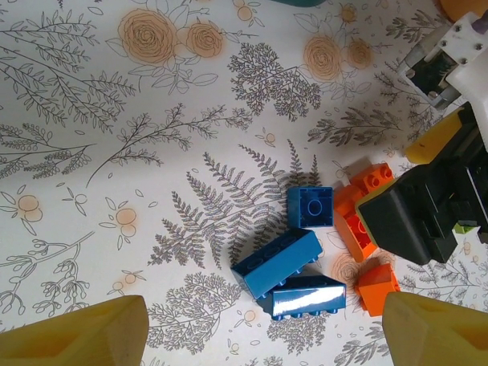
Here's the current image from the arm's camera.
If the gripper moves 7.6in in the direction it points, is it still short of the blue brick near x=311, y=294, or not?
No

If the gripper moves 2in in the direction it points, is it still short of the blue lego near x=282, y=258, or not?
Yes

does the gripper's pointing line pass within 1in of the blue lego near x=282, y=258
No

Operator question: is the blue brick near x=311, y=294 on the right of the gripper?
Yes

